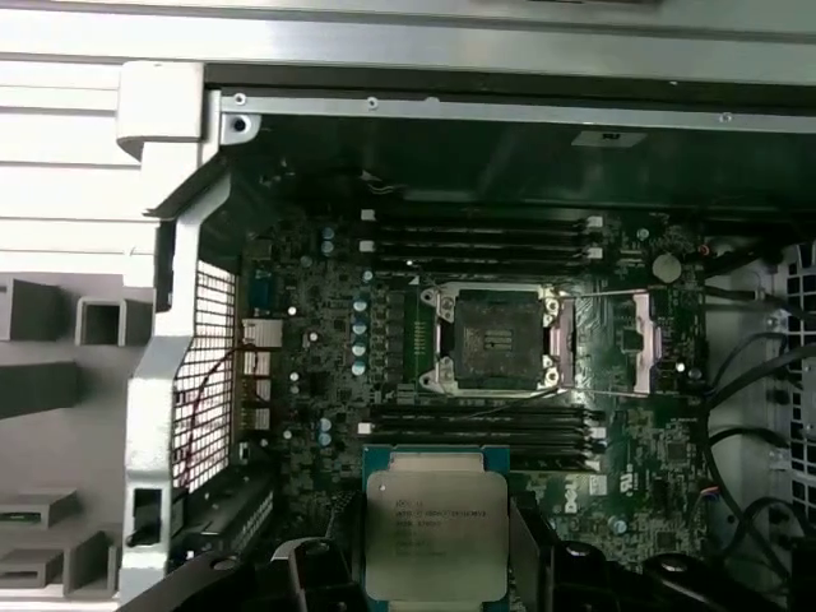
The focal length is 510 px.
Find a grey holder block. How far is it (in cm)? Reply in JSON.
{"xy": [35, 388], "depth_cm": 30.6}
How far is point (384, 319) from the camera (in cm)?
33.6
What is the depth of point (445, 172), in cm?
28.4
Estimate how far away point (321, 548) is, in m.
0.11
